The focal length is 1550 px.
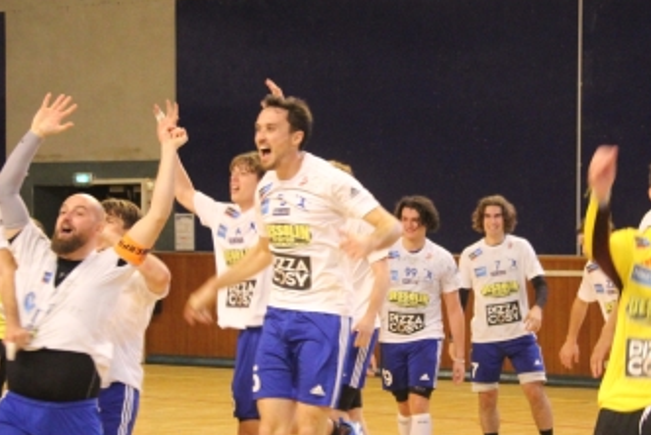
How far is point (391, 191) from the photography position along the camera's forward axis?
2065 centimetres

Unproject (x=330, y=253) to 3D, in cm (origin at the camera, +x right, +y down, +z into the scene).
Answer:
(2, 18, 781)

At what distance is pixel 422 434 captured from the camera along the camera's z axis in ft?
34.5

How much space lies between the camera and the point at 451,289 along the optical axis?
11177mm

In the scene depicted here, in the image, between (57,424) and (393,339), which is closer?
(57,424)

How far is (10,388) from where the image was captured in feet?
21.3

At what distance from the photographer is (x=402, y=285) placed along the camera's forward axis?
11034 millimetres

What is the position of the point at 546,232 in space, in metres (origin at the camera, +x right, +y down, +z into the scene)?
(2.74, 0.18, 19.26)

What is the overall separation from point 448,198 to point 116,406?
13.1 metres

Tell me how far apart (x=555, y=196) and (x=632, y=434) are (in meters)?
14.1

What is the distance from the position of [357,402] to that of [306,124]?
2.48m

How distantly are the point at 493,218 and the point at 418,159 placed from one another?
8549mm

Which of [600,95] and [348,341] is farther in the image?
[600,95]

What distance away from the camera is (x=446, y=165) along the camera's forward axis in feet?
66.2

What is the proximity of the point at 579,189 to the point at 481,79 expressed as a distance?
81.9 inches

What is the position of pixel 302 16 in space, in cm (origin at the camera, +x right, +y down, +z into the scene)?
(-31, -275, 2132)

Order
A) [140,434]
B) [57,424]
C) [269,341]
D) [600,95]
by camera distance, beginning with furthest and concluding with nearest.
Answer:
[600,95]
[140,434]
[269,341]
[57,424]

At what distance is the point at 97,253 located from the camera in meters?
6.74

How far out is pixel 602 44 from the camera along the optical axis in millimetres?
18817

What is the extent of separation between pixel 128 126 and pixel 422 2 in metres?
5.03

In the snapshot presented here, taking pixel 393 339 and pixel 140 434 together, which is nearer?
pixel 393 339

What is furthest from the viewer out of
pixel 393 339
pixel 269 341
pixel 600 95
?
pixel 600 95

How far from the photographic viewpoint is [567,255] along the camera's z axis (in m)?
19.0
